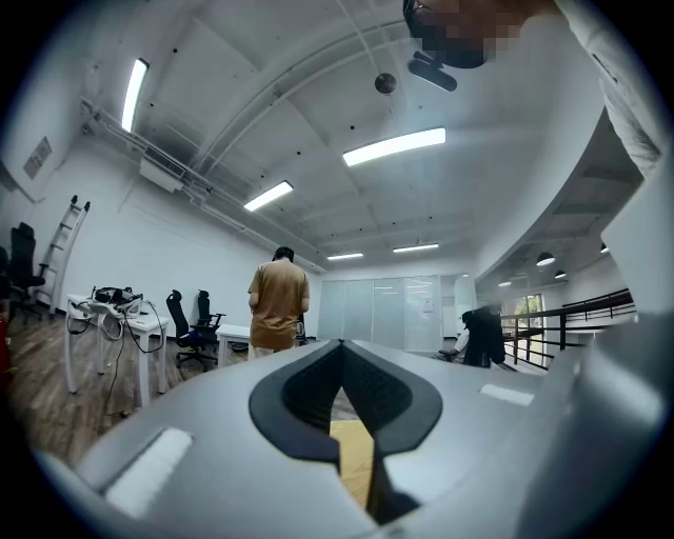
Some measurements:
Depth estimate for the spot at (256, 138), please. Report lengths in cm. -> The spot at (256, 138) is at a depth of 170 centimeters.
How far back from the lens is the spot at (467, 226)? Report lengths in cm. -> Looking through the camera, the spot at (467, 226) is about 321 centimeters away.
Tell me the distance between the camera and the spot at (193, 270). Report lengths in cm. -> In this image, the depth of the spot at (193, 270) is roughly 234 centimeters.
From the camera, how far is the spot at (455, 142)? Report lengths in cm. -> The distance from the camera to the spot at (455, 142) is 154 centimeters.
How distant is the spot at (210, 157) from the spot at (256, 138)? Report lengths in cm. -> A straight line from the spot at (256, 138) to the spot at (210, 157) would be 90 centimeters long.
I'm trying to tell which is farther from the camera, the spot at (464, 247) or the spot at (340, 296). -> Comparing the spot at (464, 247) with the spot at (340, 296), the object at greater depth is the spot at (340, 296).
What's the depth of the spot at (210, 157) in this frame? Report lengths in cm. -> The image puts the spot at (210, 157) at a depth of 180 centimeters.
